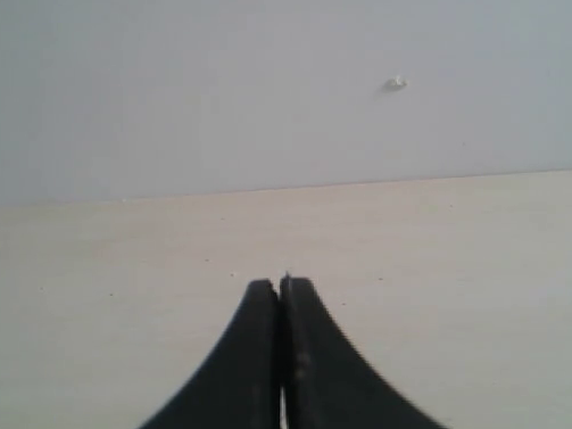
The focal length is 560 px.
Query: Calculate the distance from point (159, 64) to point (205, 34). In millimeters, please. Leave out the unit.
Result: 63
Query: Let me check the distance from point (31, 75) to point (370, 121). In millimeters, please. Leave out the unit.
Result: 395
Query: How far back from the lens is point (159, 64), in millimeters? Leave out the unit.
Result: 621
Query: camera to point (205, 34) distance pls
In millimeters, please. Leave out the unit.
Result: 603
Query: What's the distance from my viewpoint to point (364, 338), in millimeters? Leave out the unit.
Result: 454
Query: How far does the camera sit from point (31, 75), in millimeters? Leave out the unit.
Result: 628
